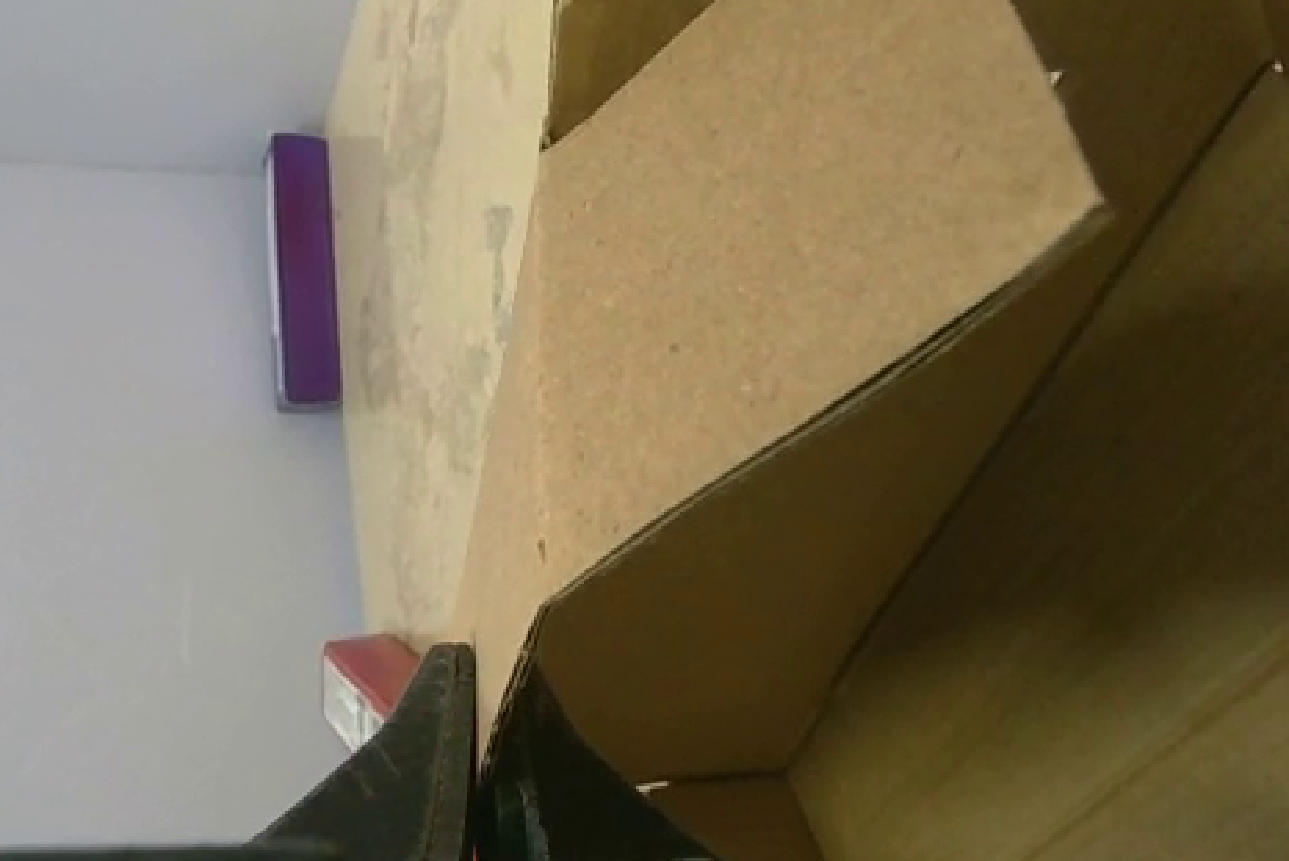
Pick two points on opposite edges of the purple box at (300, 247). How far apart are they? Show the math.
Physical size ≈ 19.0 cm
Edge pixels: (294, 133), (309, 406)
Apparent size = √((309 − 294)² + (406 − 133)²) = 273 px
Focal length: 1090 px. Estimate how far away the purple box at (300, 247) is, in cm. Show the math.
Depth = focal length × physical size ÷ apparent size = 1090 × 19.0 ÷ 273 = 75.9 cm
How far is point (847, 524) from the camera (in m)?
0.196
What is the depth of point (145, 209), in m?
0.794
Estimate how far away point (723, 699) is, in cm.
22.7
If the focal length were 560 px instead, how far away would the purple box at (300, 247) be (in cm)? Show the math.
Depth = focal length × physical size ÷ apparent size = 560 × 19.0 ÷ 273 = 39.0 cm
